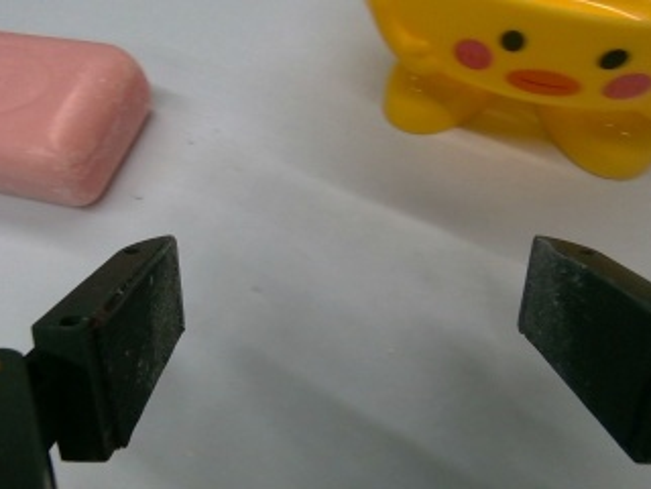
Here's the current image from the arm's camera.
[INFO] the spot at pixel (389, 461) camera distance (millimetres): 107
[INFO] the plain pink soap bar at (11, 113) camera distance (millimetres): 130
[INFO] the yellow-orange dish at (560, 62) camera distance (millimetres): 100
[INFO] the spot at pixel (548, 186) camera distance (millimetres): 141
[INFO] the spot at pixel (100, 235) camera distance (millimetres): 140
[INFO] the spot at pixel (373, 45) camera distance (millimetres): 175
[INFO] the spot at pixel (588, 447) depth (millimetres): 106
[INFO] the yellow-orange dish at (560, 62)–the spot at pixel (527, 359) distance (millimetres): 73
